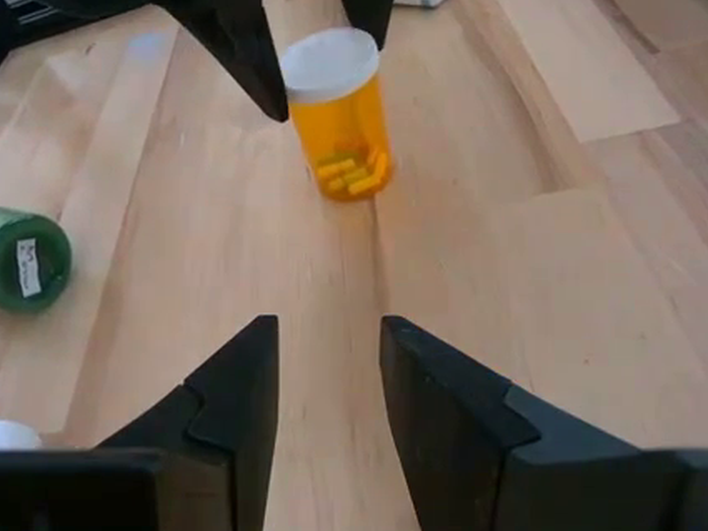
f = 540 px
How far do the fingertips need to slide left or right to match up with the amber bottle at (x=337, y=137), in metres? Centering the tool tip on the amber bottle at (x=337, y=137) calls for a sideways translation of 0.012 m to the right.
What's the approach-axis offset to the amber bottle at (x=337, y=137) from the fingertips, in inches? The forward offset of the amber bottle at (x=337, y=137) from the gripper's fingertips along the tool axis is 5.2 in.
